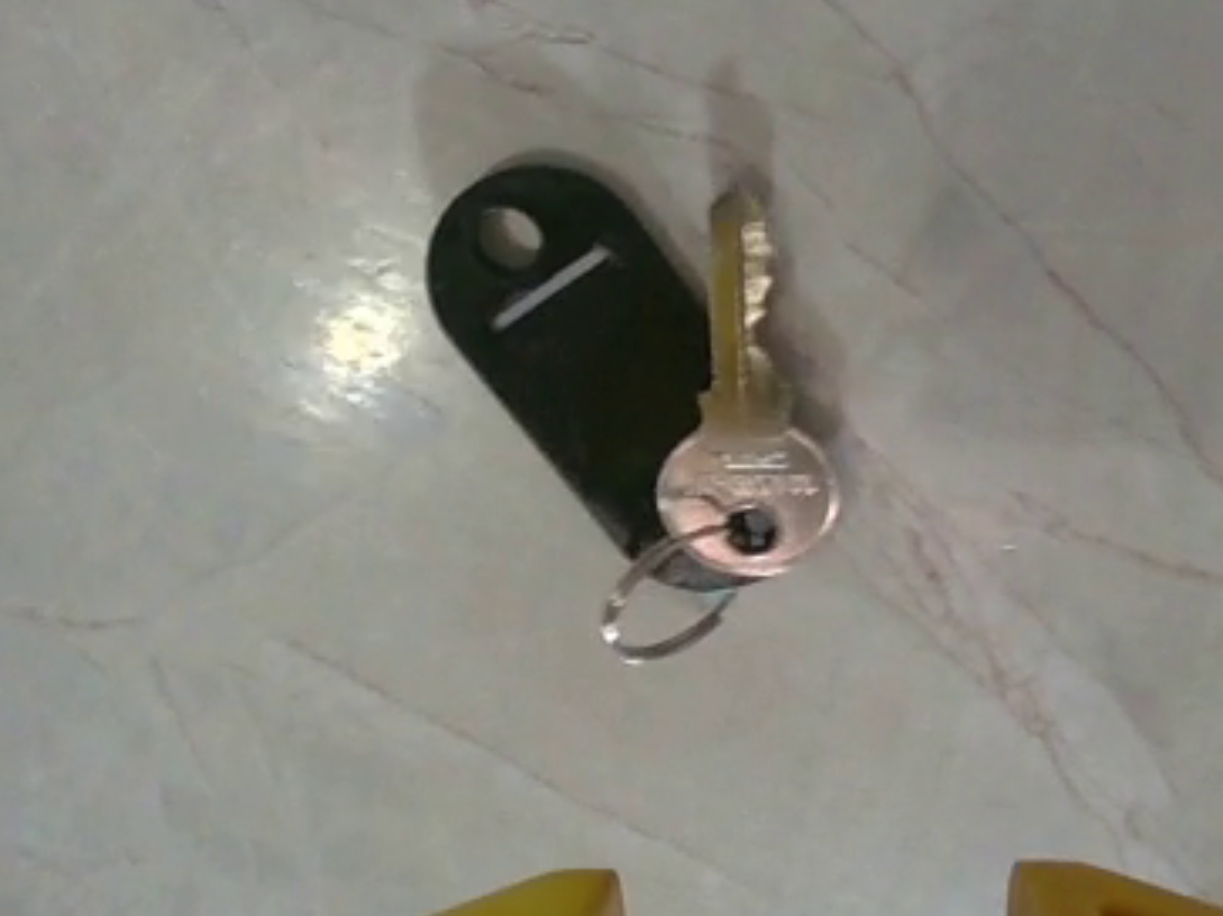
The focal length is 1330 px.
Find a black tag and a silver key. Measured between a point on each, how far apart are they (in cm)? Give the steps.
Black tag: pixel (560, 301), depth ~ 12.8 cm
Silver key: pixel (749, 473), depth ~ 13.2 cm
Offset in the image plane ~ 2.5 cm
Depth offset = 13.2 - 12.8 = 0.4 cm
Straight-line distance = sqrt(offset in the image plane**2 + depth offset**2) = sqrt(2.5**2 + 0.4**2) = 2.5 cm
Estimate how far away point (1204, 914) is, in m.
0.08
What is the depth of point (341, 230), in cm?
13.0
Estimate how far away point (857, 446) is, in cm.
13.3
